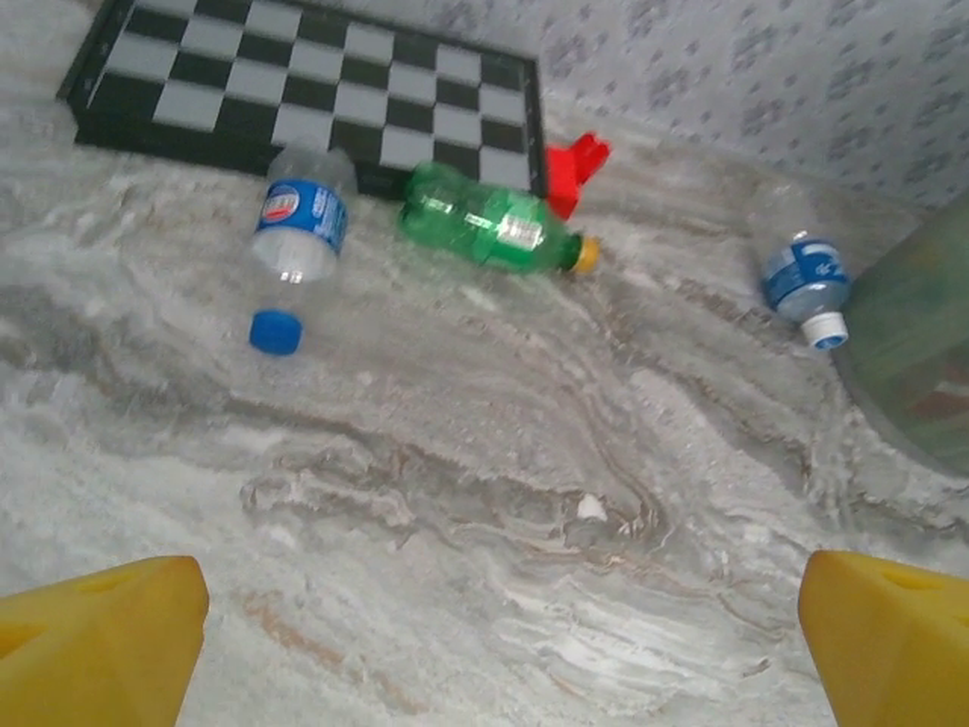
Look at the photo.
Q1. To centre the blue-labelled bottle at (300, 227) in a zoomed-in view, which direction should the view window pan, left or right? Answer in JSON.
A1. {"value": "left"}

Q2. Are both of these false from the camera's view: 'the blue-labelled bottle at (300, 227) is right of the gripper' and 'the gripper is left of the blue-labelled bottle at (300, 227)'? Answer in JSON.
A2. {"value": "yes"}

